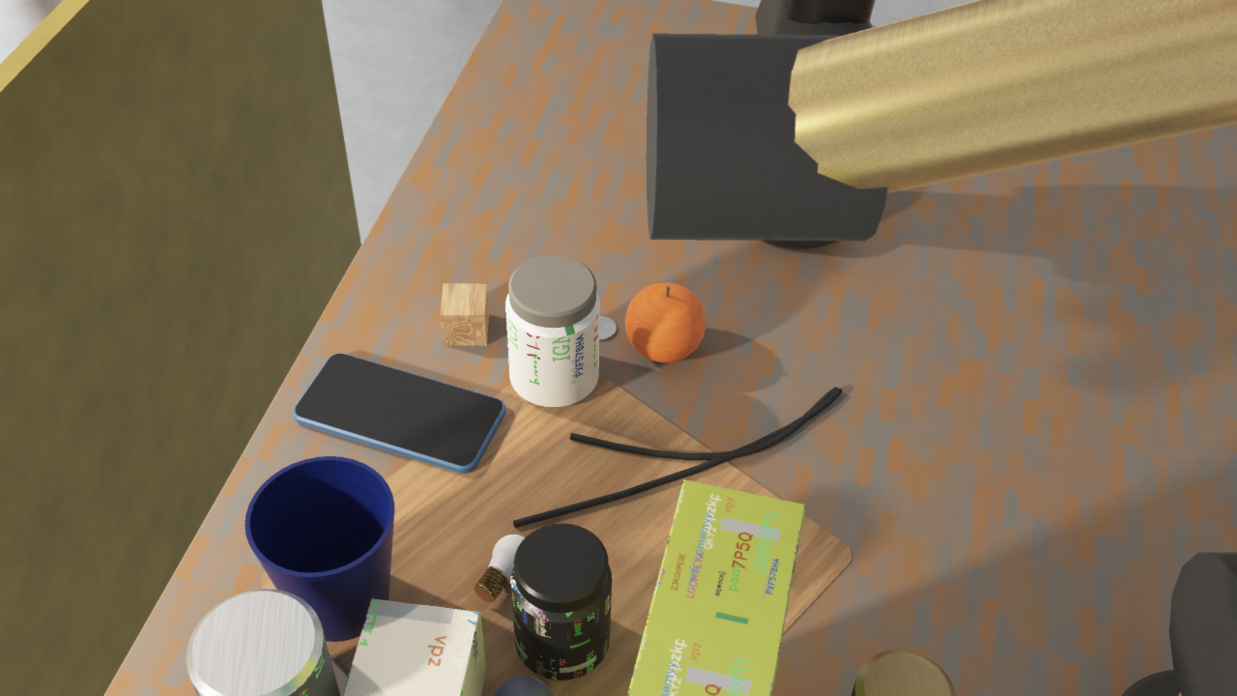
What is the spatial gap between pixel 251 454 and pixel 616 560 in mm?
277

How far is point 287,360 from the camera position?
5.296ft

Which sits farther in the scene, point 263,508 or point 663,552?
point 663,552

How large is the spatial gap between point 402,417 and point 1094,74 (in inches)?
23.29

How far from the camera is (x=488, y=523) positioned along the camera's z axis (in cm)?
91.0

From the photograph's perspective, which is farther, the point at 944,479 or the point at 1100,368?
the point at 1100,368

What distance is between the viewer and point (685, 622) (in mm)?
611

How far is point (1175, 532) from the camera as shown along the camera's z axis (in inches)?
36.20

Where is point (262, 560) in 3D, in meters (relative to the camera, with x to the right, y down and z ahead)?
(-0.210, 0.125, 0.772)

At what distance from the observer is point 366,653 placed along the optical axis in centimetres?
75.8

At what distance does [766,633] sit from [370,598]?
30.8cm

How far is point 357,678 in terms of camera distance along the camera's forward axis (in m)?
0.75

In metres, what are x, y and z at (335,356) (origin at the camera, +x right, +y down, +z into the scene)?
(-0.216, 0.006, 1.002)

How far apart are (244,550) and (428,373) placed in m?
0.20

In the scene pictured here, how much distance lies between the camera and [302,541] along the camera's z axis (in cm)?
85.6

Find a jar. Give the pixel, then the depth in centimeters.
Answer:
(561, 601), 76.1 centimeters

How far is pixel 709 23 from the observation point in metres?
1.34

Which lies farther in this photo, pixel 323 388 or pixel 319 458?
pixel 323 388
